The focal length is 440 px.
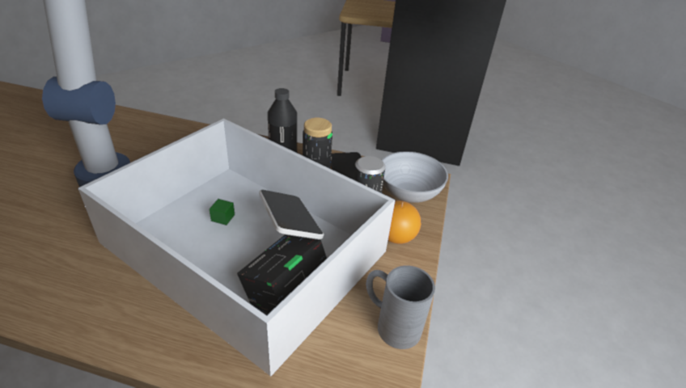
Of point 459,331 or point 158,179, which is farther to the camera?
point 459,331

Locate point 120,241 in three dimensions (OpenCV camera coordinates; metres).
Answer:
(-0.348, 0.074, 0.692)

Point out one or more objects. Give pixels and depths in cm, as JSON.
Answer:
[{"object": "mug", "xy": [398, 312], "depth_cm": 59.4}, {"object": "phone", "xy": [290, 215], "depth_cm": 70.3}, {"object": "cube", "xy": [222, 212], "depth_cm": 79.5}, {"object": "jar", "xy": [318, 141], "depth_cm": 87.0}]

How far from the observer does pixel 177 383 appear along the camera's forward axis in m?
0.580

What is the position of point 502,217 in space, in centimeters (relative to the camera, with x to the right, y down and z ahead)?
(67.0, 10.0, 185.2)

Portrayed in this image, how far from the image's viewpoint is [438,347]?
1347mm

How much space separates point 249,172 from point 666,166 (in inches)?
90.32

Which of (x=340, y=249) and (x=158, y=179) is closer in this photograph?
(x=340, y=249)

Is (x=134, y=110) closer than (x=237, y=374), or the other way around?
(x=237, y=374)

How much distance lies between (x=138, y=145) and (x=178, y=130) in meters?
0.100

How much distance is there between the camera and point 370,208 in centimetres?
75.2

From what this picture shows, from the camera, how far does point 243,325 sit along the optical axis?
567 millimetres

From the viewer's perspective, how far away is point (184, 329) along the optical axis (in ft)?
2.110

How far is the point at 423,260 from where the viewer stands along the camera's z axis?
2.566ft

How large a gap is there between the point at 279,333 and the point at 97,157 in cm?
53.6

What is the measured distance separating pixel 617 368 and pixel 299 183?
3.853ft

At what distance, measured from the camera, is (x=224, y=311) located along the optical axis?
581 mm

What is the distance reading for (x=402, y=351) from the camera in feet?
2.096
